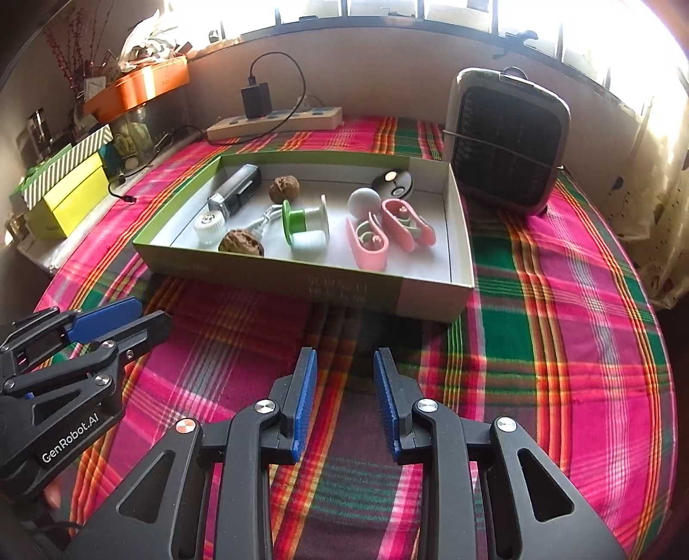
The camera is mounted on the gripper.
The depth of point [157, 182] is 310 millimetres.
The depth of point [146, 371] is 132 millimetres.
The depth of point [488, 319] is 148 millimetres.
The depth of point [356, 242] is 167 millimetres.
